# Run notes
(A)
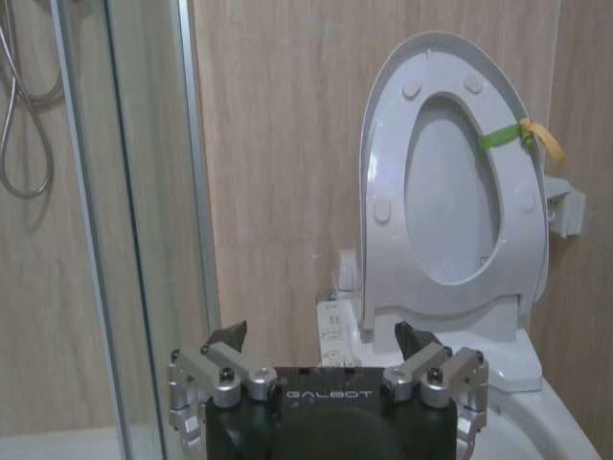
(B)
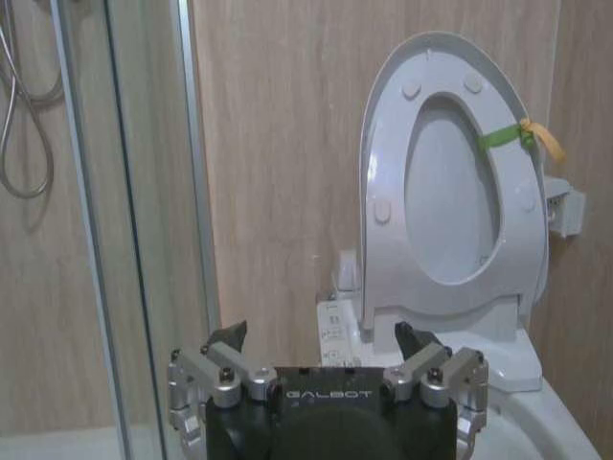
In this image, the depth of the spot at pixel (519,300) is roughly 0.650 metres.
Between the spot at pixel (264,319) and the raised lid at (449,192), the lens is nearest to the raised lid at (449,192).
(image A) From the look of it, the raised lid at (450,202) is 0.694 metres from the camera.
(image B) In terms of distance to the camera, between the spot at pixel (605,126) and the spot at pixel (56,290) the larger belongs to the spot at pixel (56,290).
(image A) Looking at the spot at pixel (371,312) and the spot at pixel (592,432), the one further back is the spot at pixel (592,432).
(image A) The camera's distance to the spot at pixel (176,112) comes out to 0.810 metres.
